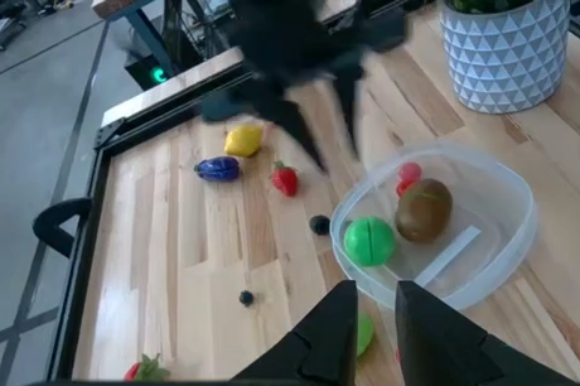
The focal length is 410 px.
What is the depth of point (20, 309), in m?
1.94
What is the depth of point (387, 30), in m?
0.31
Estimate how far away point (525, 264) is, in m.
0.37
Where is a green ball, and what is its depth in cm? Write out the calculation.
Location: (370, 244)
Edge pixels: (344, 242), (395, 242)
Span in pixels = 395 - 344 = 51 px
True span: about 4.8 cm
Distance from the camera = focal length * true span / span in pixels = 410 * 4.8 / 51 = 38.6 cm
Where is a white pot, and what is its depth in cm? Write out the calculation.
Location: (507, 46)
Edge pixels: (449, 57), (565, 56)
Span in pixels = sqrt((565 - 449)^2 + (57 - 56)^2) = 116 px
True span: about 12.3 cm
Distance from the camera = focal length * true span / span in pixels = 410 * 12.3 / 116 = 43.5 cm
